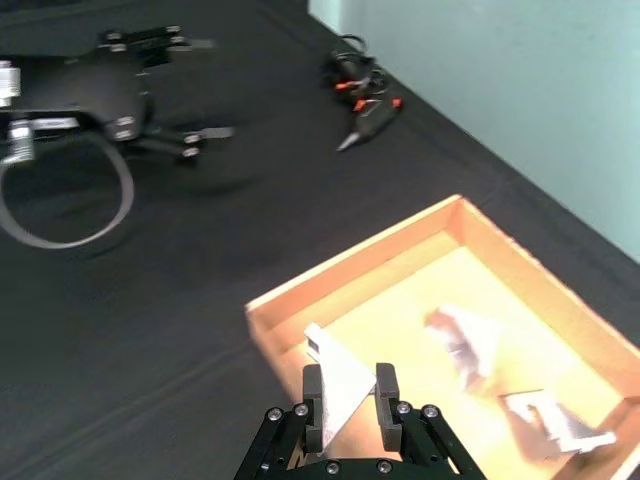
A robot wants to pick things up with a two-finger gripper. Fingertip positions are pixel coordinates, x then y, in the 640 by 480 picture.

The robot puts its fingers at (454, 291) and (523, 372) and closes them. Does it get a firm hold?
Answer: No

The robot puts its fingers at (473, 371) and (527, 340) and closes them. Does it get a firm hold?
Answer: No

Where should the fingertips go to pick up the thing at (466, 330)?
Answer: [[426, 306], [495, 393]]

